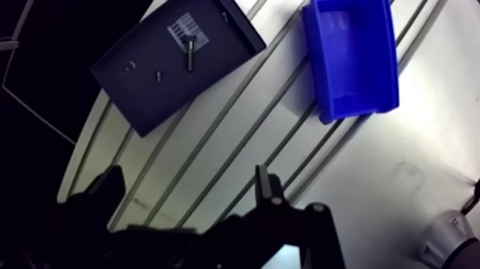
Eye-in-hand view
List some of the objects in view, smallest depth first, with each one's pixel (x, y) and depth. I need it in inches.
1. blue plastic bin: [351, 45]; 14.0 in
2. dark gray tray: [145, 74]; 14.2 in

